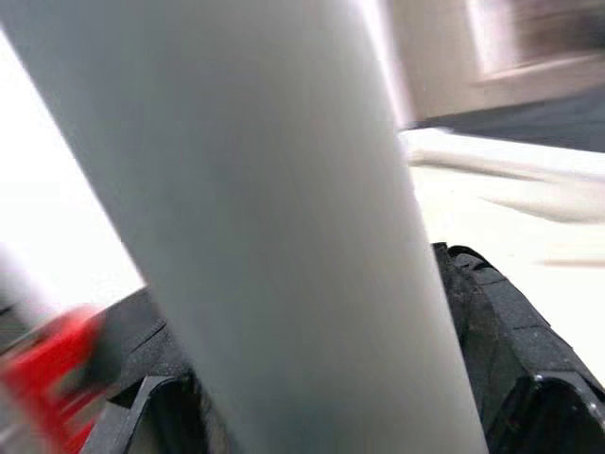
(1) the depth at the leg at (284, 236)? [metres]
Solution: Estimated at 0.054 m.
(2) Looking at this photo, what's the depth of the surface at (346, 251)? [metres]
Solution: About 0.055 m from the camera.
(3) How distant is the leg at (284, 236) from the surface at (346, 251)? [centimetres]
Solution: Around 0.9 cm, point to point.
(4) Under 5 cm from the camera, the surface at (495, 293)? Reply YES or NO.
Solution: NO
